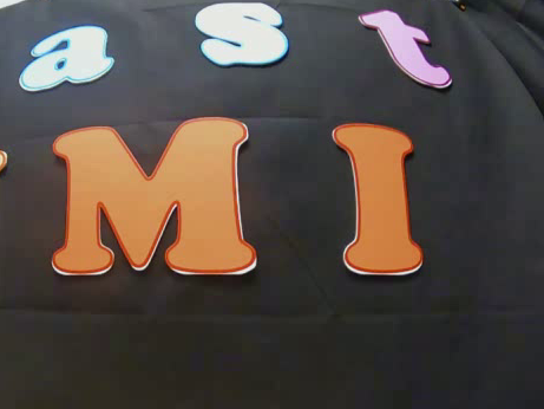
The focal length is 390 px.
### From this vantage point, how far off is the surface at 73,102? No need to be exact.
69 cm

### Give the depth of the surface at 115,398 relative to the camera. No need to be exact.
54 cm

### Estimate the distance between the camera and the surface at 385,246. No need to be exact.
65 cm

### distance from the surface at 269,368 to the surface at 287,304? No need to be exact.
13 cm

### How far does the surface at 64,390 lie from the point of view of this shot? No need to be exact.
53 cm

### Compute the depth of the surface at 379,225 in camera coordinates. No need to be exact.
66 cm

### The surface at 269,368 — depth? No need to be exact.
59 cm

